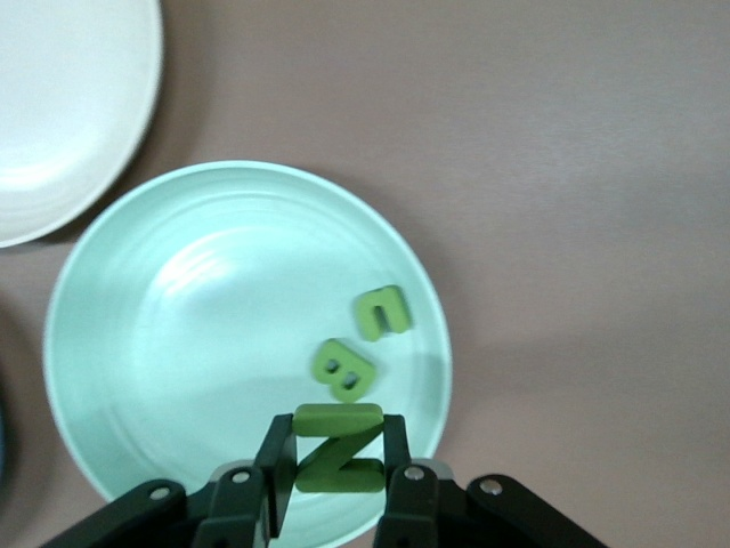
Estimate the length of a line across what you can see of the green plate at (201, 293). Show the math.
True size ~ 19.3 cm
Opposite edges: (44, 349), (435, 293)
Size in the image = sqrt((435 - 44)**2 + (349 - 293)**2) = 395 px
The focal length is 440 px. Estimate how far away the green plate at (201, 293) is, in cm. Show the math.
Depth = focal length * true size / size in the image = 440 * 19.3 / 395 = 21.5 cm
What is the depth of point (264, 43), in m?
0.221
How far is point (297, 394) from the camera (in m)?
0.235
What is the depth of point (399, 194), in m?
0.225
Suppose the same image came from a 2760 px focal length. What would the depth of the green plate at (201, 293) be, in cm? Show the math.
Depth = focal length * true size / size in the image = 2760 * 19.3 / 395 = 134.9 cm
